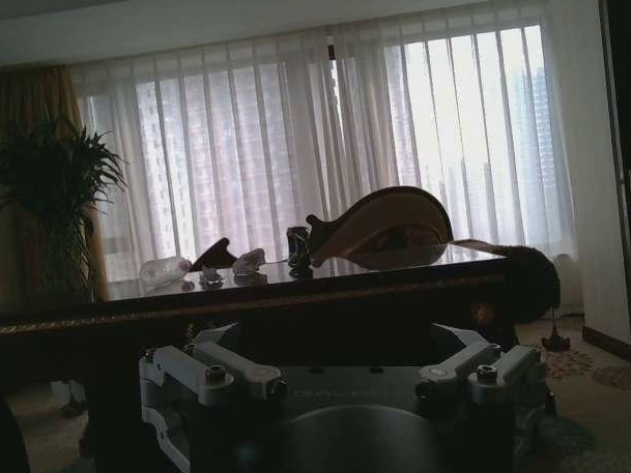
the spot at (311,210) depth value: 2.967 metres
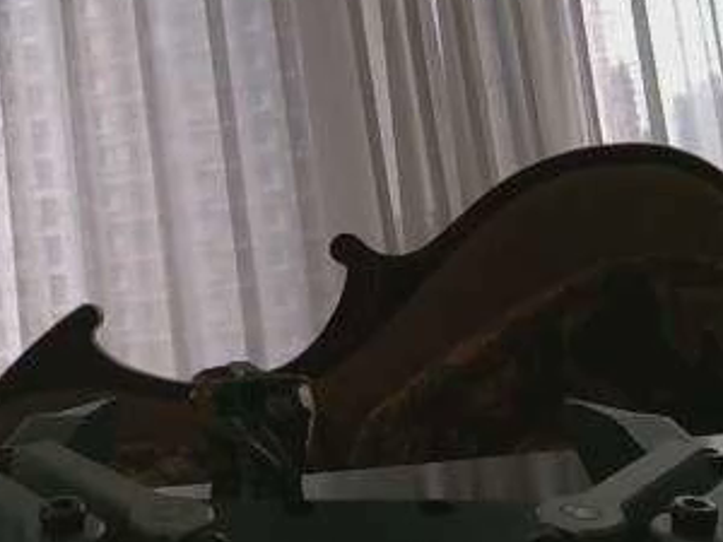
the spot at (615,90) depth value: 2.382 metres
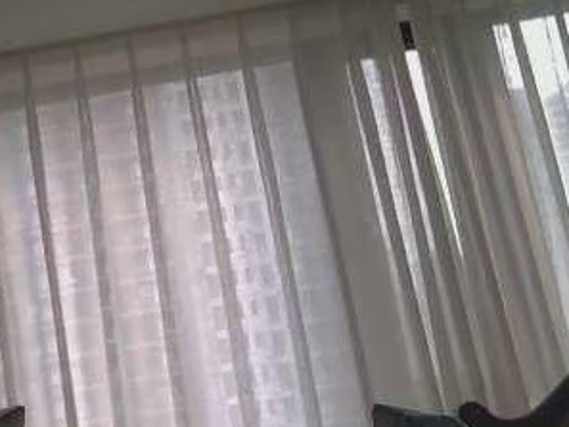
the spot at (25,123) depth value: 2.493 metres
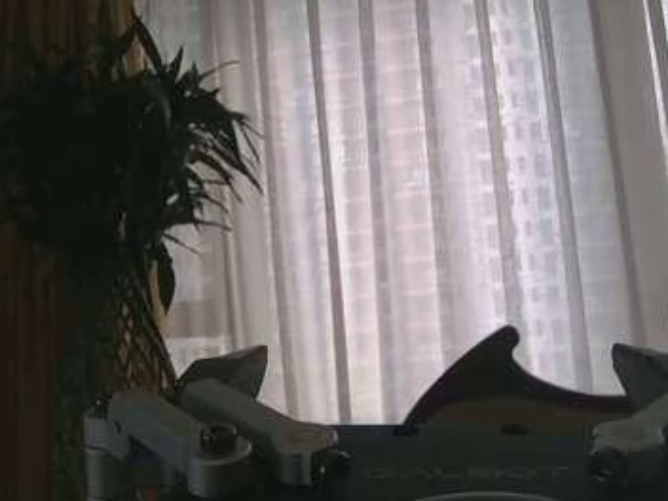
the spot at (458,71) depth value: 2.381 metres
